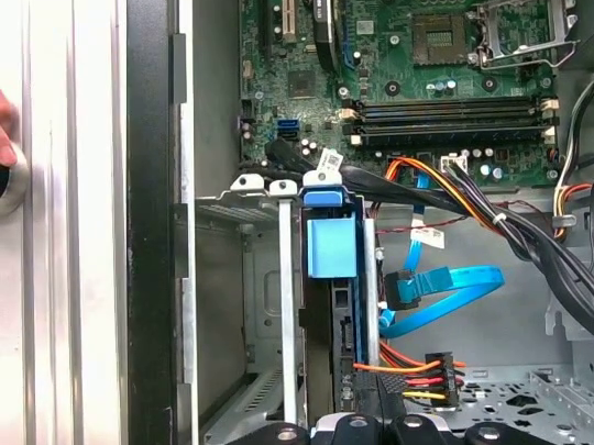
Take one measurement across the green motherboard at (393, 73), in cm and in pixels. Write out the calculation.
Actual size ≈ 24.0 cm
Edges: (242, 73), (551, 73)
Size in the image = 551 − 242 = 309 px
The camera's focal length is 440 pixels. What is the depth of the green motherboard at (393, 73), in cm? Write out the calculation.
Distance from the camera = focal length × actual size / size in the image = 440 × 24.0 / 309 = 34.2 cm
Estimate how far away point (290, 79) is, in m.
0.343
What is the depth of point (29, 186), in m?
0.369
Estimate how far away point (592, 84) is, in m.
0.325
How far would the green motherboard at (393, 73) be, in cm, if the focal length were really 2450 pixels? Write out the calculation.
Distance from the camera = focal length × actual size / size in the image = 2450 × 24.0 / 309 = 190.3 cm
